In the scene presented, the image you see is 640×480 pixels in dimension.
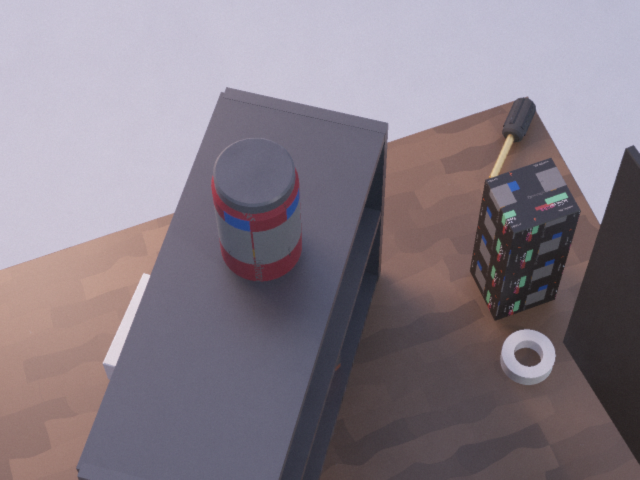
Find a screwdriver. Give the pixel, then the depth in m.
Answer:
(514, 128), 1.644 m

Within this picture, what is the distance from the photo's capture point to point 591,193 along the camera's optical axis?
2457 mm

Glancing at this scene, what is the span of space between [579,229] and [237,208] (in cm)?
60.0

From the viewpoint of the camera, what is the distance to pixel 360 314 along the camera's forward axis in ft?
5.05

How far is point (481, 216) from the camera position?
4.806ft

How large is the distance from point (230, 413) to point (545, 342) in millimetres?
469

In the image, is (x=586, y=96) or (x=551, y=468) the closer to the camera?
(x=551, y=468)

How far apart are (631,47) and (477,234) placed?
1.24 m

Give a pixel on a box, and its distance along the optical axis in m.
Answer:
(523,238), 1.395 m

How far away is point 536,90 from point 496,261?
45.87 inches

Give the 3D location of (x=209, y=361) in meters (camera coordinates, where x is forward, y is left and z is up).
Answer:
(1.200, 0.096, -0.106)

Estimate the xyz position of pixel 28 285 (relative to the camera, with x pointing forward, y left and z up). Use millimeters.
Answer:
(1578, 333, -52)

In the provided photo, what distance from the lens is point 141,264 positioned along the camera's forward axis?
1.59 metres

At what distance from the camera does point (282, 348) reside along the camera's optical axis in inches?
47.44

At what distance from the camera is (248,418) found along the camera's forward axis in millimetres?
1173

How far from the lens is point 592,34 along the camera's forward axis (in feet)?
8.64

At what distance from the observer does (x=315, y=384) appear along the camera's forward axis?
1343 millimetres

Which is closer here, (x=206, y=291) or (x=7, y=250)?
(x=206, y=291)

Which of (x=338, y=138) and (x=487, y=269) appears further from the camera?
(x=487, y=269)
